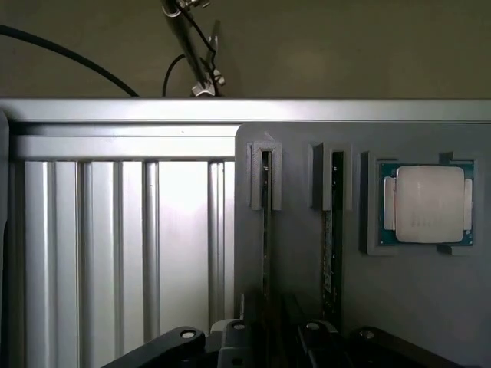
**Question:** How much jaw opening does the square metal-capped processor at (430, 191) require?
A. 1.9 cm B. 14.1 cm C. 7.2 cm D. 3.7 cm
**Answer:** D.

